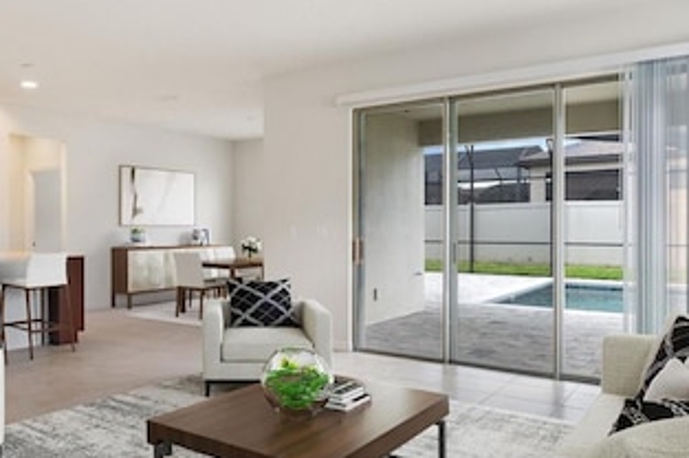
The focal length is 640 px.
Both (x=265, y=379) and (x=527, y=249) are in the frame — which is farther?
(x=527, y=249)

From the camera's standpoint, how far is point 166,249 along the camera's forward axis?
9078 mm

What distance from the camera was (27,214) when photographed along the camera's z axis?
8483mm

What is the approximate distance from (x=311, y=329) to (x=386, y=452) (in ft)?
6.40

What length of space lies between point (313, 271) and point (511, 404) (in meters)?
2.38

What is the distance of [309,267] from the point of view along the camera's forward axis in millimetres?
6291

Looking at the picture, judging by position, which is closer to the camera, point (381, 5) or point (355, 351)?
point (381, 5)

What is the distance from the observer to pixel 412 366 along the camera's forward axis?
5474 millimetres

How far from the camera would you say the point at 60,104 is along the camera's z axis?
7.49m

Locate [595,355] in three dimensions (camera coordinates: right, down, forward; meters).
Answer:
(1.92, 1.00, 5.51)

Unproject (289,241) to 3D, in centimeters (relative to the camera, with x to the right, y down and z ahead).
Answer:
(-58, 12, 638)

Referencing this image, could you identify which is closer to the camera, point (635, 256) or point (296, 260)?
point (635, 256)

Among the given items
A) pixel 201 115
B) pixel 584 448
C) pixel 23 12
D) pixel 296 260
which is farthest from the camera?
pixel 201 115

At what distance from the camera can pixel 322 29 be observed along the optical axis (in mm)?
5062

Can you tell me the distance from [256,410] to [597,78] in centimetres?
371

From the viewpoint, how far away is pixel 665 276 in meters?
4.80

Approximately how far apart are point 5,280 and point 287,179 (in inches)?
112

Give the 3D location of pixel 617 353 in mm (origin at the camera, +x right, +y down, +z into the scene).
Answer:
(1248, 586, 3308)

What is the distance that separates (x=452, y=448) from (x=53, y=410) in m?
2.36

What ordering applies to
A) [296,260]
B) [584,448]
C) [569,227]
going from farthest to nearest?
[296,260]
[569,227]
[584,448]

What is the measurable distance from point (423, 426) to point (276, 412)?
634mm

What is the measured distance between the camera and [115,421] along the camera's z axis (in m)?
3.60

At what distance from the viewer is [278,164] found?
21.0 ft
